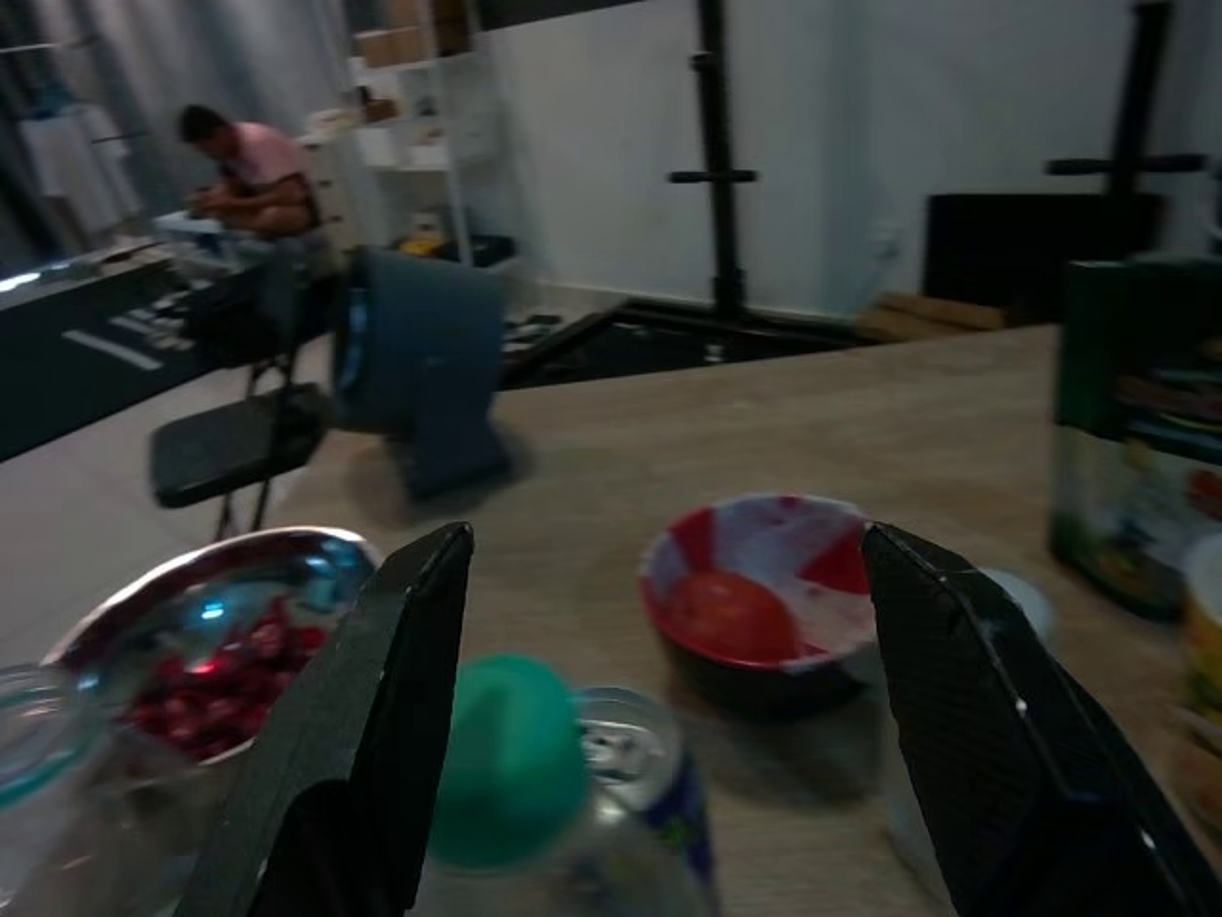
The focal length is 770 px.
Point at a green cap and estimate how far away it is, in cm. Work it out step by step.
Location: (516, 778)
Edges: (500, 865), (534, 662)
Apparent span = sqrt((534 - 500)^2 + (865 - 662)^2) = 206 px
Real span: about 3.0 cm
Depth = focal length * real span / apparent span = 770 * 3.0 / 206 = 11.2 cm
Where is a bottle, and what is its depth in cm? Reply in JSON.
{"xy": [531, 839], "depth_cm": 11.0}
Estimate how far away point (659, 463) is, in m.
0.57
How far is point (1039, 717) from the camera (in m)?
0.07
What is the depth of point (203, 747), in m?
0.35
